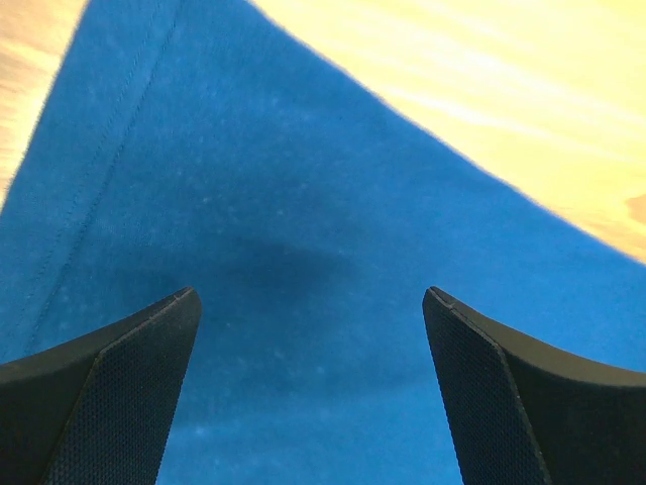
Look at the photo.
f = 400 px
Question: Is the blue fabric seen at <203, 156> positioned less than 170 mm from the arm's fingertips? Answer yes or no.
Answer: Yes

